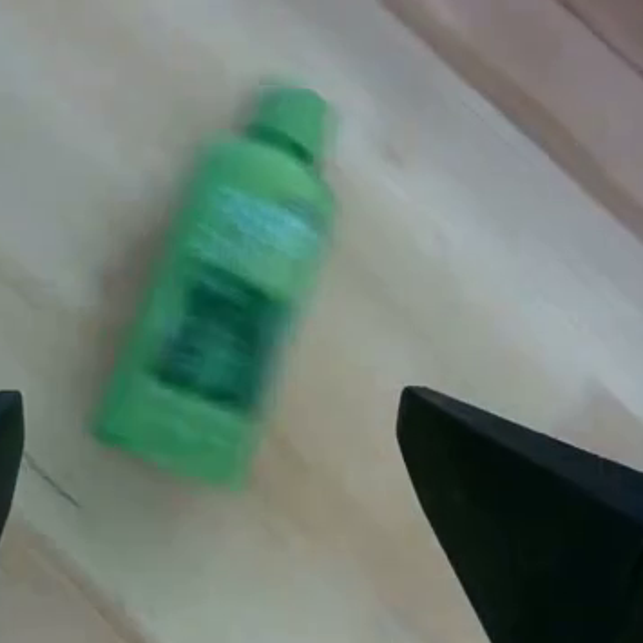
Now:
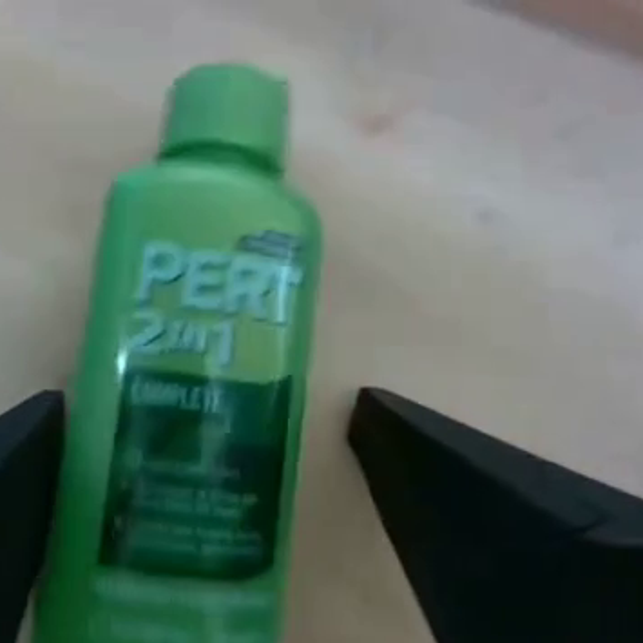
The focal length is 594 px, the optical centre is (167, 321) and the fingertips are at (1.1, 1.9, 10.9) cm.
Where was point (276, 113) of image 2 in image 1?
[319, 122]
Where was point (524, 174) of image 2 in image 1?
[476, 222]
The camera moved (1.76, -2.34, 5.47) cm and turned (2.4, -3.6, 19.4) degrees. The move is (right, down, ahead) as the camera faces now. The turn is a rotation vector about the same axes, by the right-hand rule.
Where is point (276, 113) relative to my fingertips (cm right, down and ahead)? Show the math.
Same point in image 1: (319, 122)
Lens distortion: too large to triangulate
Depth by eye ≈ 8.9 cm
Right of the camera = (x − centre x) × depth / focal length = (276 − 167) × 8.9 / 594 = 1.6 cm
Down from the camera = (y − centre y) × depth / focal length = (113 − 321) × 8.9 / 594 = -3.1 cm
From the fingertips = (right, down, depth) − fingertips = (1.6, -3.1, 8.9) − (1.1, 1.9, 10.9) = (0.5, -5.0, -2.0) cm
Between the fingers? no
